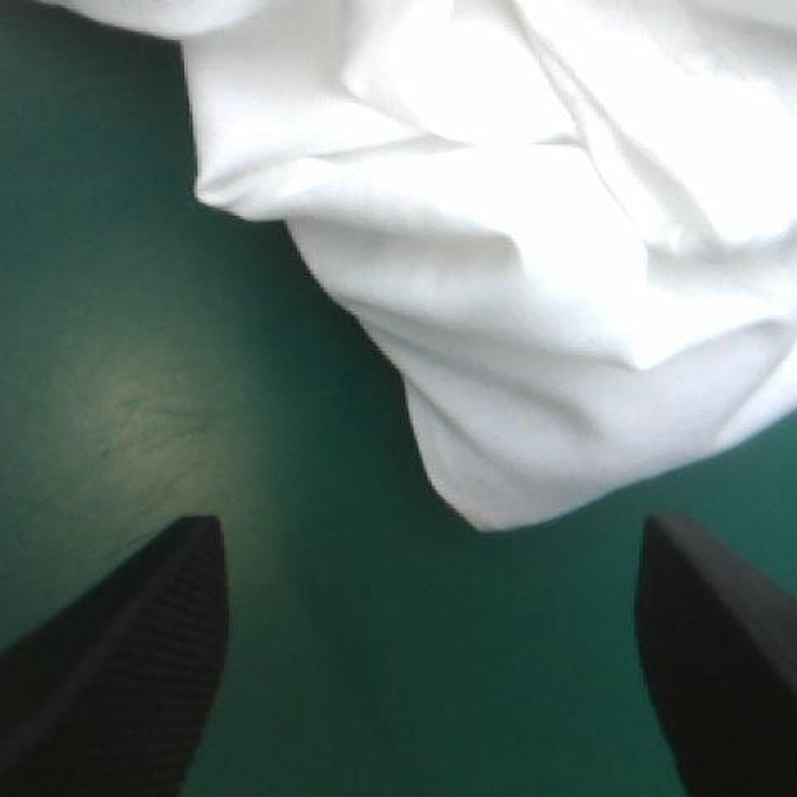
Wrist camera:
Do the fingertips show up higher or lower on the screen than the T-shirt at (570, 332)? Lower.
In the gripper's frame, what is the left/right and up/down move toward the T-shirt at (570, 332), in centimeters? Right by 2 cm, up by 3 cm.
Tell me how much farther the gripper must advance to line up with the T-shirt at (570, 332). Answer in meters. 0.01 m.
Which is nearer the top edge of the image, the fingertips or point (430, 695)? The fingertips.
